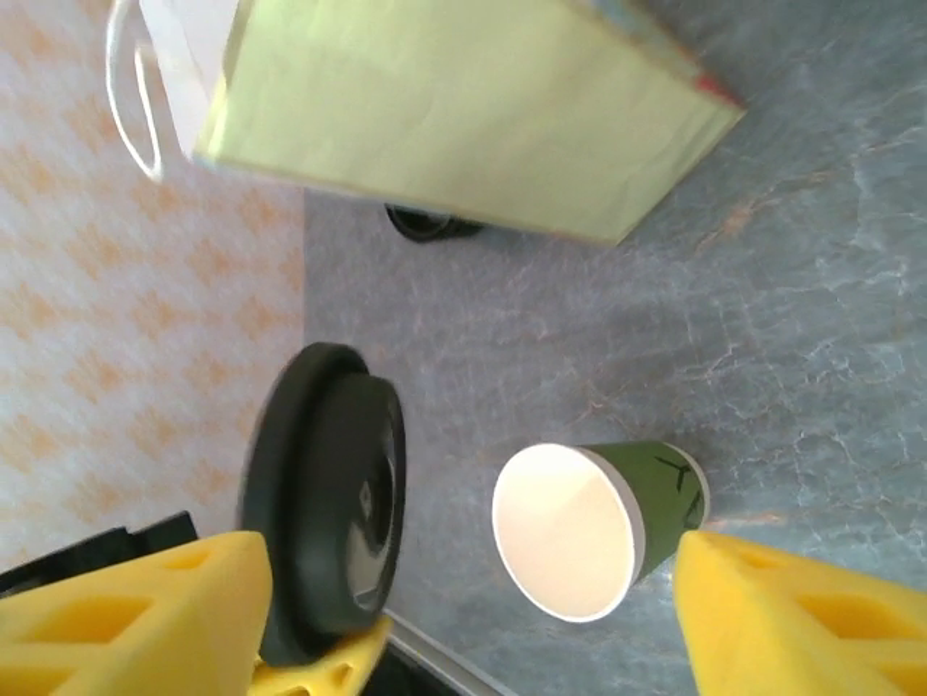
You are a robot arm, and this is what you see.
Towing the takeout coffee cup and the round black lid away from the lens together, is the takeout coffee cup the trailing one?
No.
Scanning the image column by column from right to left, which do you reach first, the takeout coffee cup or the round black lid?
The takeout coffee cup.
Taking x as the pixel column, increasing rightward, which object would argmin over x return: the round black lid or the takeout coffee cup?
The round black lid.
